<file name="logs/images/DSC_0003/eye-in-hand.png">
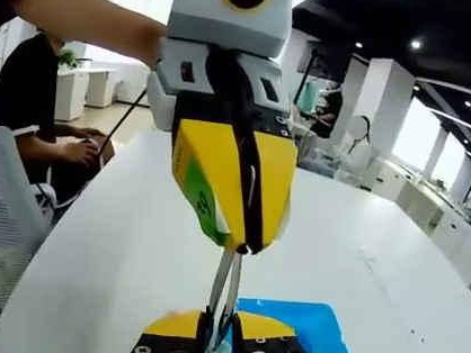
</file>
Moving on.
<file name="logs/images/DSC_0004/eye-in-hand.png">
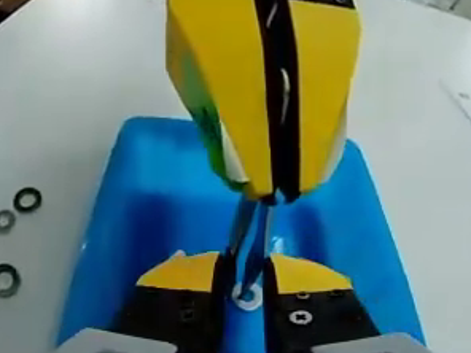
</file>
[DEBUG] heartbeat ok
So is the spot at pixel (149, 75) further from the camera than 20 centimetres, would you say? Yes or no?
Yes
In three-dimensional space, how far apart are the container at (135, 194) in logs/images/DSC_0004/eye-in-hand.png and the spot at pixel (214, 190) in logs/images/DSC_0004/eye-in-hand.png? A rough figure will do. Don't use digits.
Four centimetres
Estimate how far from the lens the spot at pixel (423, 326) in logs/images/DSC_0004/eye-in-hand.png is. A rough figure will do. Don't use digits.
Fifteen centimetres
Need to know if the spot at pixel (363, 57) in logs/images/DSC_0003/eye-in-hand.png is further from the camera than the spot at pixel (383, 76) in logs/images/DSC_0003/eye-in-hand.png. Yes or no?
Yes
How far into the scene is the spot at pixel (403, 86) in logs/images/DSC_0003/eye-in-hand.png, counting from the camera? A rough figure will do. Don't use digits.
Three hundred twenty-four centimetres
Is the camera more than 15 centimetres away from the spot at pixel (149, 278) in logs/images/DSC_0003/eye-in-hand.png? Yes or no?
Yes
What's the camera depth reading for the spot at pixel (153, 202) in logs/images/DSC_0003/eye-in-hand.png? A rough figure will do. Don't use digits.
Forty centimetres
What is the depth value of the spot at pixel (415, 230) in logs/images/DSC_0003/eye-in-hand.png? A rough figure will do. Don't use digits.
Seventy-seven centimetres
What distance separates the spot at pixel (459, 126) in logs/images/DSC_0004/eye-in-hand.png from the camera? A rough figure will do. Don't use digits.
Thirty centimetres
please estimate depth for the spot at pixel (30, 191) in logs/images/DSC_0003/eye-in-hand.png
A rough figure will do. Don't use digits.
Twenty-three centimetres
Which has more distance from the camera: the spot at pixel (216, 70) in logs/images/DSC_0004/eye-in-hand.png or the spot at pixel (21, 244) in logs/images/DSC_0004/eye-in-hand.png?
The spot at pixel (21, 244) in logs/images/DSC_0004/eye-in-hand.png
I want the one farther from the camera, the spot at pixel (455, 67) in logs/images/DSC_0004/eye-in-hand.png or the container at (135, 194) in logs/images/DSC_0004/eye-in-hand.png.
The spot at pixel (455, 67) in logs/images/DSC_0004/eye-in-hand.png
